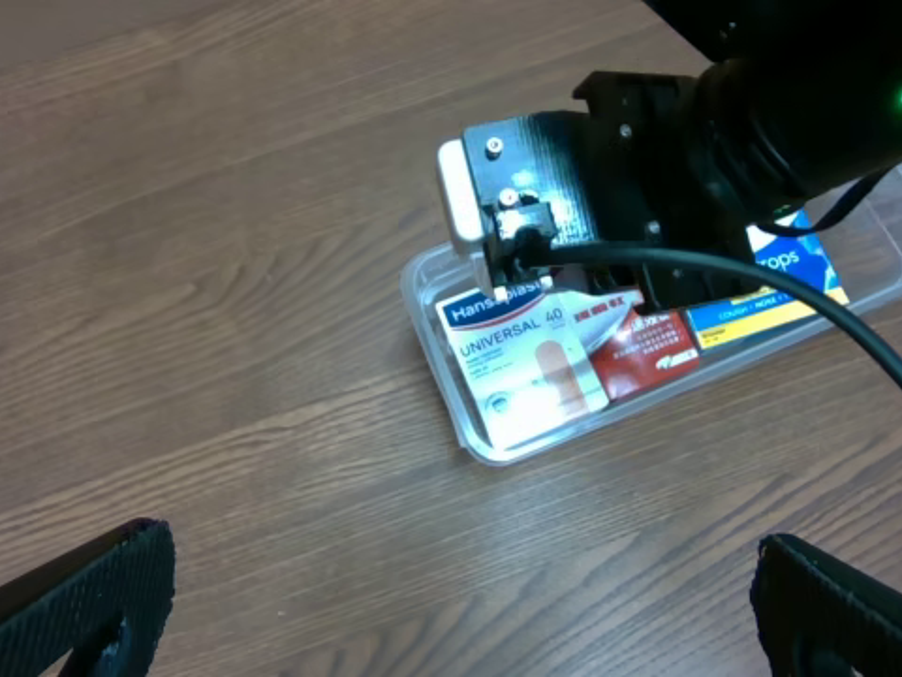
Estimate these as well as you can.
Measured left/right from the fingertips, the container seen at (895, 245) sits 28 centimeters right.
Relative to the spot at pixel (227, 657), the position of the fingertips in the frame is higher.
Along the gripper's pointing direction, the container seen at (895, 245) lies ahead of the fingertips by 31 centimeters.
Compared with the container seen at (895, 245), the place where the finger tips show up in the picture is lower.
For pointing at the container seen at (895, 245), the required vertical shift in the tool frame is down.
